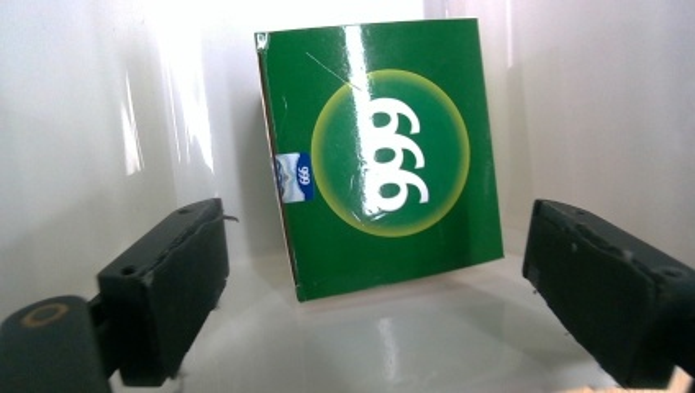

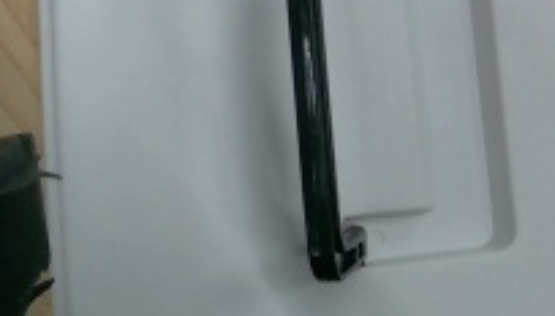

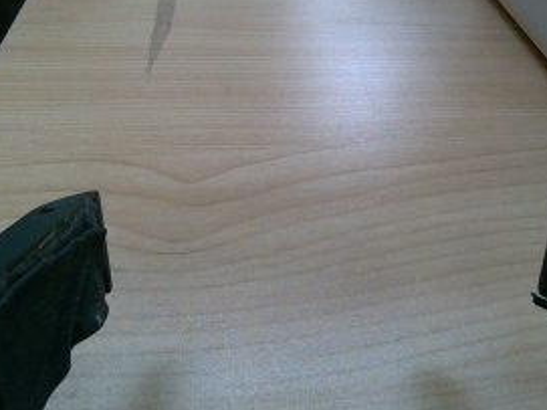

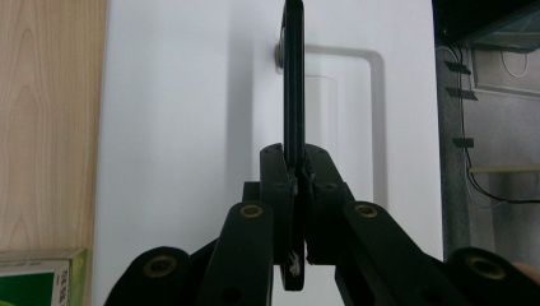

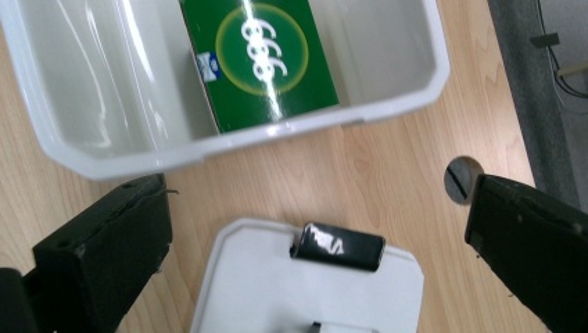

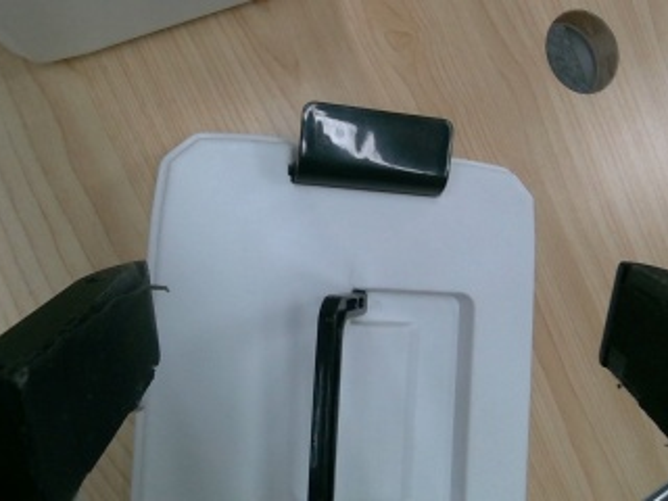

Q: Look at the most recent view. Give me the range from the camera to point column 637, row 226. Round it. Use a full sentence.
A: The distance from the camera to point column 637, row 226 is 26 cm.
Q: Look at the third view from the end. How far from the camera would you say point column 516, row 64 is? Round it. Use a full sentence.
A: The depth of point column 516, row 64 is 154 cm.
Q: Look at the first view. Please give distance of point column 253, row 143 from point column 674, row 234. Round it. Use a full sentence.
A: The estimated distance from point column 674, row 234 to point column 253, row 143 is 28 cm.
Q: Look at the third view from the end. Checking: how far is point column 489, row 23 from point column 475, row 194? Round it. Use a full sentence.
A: As the crow flies, point column 489, row 23 to point column 475, row 194 is 77 cm.
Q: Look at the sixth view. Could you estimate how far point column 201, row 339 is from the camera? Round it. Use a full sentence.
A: Relative to the camera, point column 201, row 339 sits at a depth of 18 cm.
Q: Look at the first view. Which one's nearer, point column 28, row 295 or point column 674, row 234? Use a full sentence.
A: The nearer to the camera, of point column 28, row 295 and point column 674, row 234, is point column 28, row 295.
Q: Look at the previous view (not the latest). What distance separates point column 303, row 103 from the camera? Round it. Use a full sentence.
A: The camera is separated from point column 303, row 103 by 17 cm.
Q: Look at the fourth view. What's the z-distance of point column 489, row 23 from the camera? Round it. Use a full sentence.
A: The range from the camera to point column 489, row 23 is 114 cm.
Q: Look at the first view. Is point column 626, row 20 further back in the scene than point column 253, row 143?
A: yes
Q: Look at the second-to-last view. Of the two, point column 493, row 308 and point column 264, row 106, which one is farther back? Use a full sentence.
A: Measured from the camera, the farther of point column 493, row 308 and point column 264, row 106 is point column 493, row 308.
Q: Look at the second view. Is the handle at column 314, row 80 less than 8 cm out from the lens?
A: no
